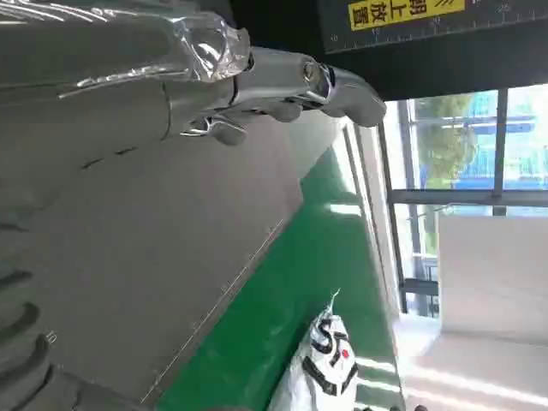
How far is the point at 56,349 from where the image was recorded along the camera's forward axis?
23.9 cm

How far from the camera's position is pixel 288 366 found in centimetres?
51.8

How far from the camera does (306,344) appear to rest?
21.64 inches

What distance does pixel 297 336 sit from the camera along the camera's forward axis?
0.547m

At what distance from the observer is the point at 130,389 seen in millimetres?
287

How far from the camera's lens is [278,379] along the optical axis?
1.622 feet

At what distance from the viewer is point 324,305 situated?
0.643 m

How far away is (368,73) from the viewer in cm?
33.8
